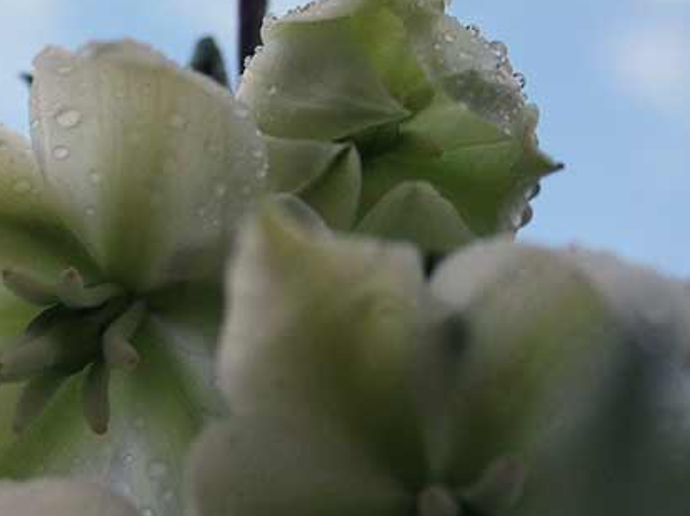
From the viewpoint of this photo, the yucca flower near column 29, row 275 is 14 inches away.
